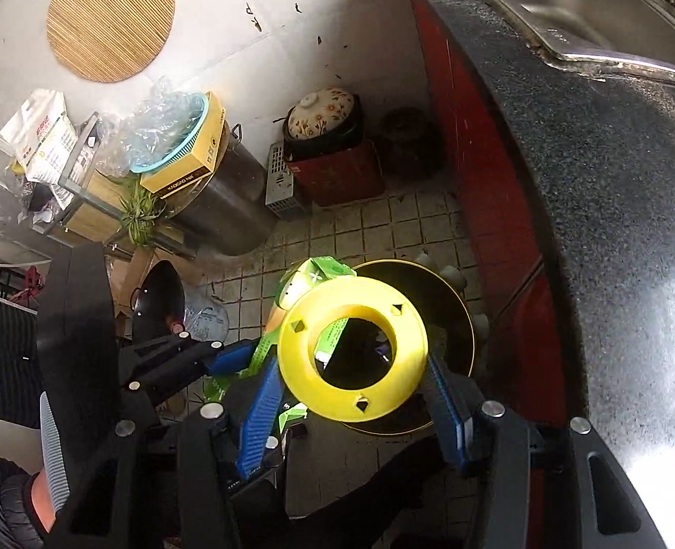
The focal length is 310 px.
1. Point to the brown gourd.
not in the image
2. How far off is the point at x=142, y=369 from whoever took this picture?
15.3 centimetres
3. Say which is more distant from the camera: the point at x=317, y=77 or the point at x=467, y=214.
the point at x=317, y=77
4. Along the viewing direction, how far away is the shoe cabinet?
shoe cabinet not visible
